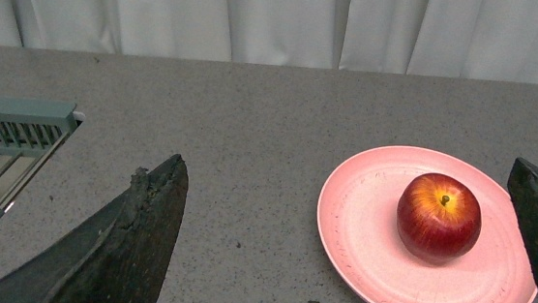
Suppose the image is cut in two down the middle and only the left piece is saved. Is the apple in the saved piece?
no
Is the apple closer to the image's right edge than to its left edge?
yes
